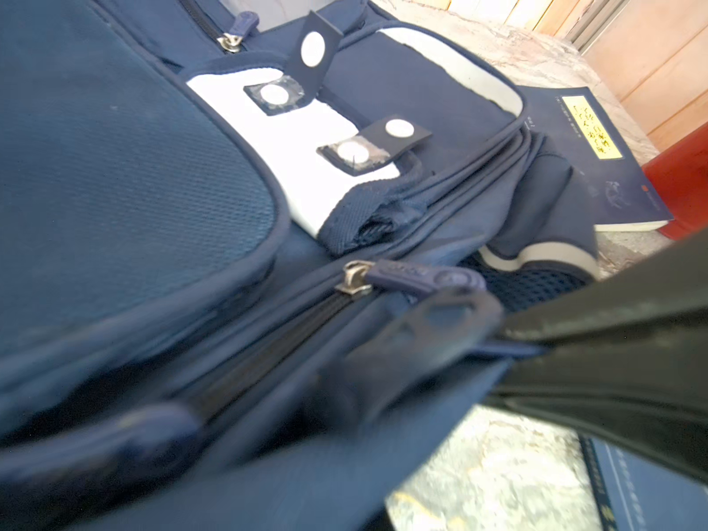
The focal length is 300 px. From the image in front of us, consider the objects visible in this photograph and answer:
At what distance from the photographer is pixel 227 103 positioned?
13.6 cm

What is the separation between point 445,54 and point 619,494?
28.0 centimetres

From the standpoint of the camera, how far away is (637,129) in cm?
46.7

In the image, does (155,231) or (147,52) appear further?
(147,52)

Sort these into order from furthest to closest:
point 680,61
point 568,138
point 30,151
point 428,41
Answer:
point 680,61 → point 568,138 → point 428,41 → point 30,151

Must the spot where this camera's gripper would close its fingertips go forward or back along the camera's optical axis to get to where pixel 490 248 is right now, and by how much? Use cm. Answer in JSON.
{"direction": "forward", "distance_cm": 4.4}

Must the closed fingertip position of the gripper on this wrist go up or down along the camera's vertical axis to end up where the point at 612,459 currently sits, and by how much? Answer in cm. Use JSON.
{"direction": "down", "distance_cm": 5.9}

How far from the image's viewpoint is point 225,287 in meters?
0.074

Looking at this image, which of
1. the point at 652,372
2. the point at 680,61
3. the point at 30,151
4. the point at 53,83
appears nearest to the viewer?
the point at 652,372

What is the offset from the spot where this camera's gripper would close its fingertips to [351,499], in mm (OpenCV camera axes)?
(6, -21, -49)

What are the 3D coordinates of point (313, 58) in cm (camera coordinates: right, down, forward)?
(-2.2, -10.0, 15.4)

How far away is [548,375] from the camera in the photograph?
6.9cm

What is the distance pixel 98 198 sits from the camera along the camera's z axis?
3.08 inches

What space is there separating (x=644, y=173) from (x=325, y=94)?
395mm

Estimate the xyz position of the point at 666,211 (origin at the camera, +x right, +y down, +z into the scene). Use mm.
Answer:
(325, -53, 335)

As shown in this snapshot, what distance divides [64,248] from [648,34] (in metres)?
0.775

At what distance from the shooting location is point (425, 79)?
199 mm

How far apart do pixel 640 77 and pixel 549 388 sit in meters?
0.697

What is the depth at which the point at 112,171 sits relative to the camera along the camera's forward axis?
8.5 centimetres

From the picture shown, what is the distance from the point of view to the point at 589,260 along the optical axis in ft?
0.392

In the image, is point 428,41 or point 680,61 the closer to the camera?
point 428,41

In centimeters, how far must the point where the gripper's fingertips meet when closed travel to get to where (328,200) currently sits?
8.0

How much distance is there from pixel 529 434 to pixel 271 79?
245mm

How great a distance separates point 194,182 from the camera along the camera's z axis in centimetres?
9.0

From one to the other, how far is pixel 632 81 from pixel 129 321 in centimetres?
75.8

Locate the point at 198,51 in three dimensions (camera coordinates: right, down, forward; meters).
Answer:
(-0.086, -0.110, 0.160)

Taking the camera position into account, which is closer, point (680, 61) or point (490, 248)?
point (490, 248)
